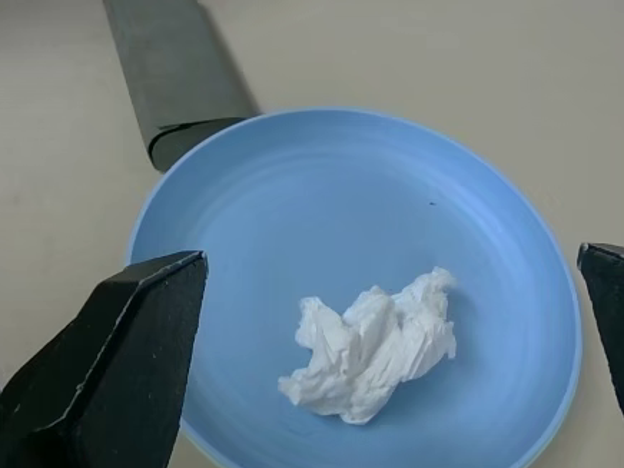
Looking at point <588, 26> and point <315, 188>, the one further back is point <588, 26>.
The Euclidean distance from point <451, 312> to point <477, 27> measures 253 millimetres.
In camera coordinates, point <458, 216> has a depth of 282 millimetres.
